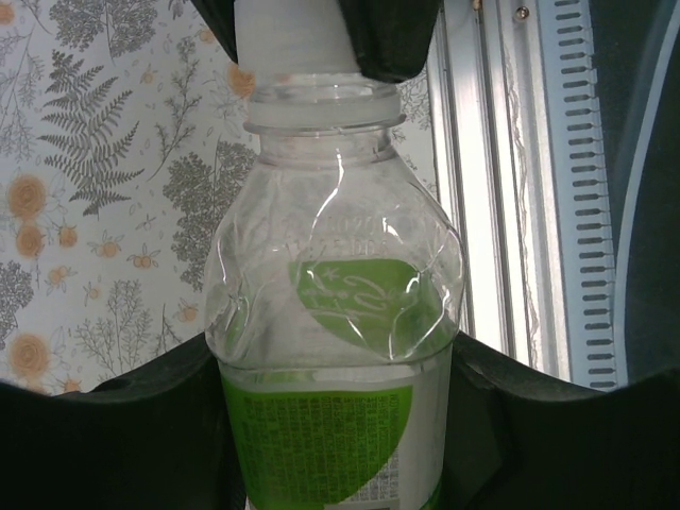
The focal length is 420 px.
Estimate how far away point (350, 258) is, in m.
0.079
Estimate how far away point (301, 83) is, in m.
0.075
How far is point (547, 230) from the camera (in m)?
0.323
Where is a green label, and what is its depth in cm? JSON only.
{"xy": [310, 446], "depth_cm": 8.3}
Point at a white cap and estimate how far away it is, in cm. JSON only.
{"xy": [284, 36], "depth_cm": 7.2}
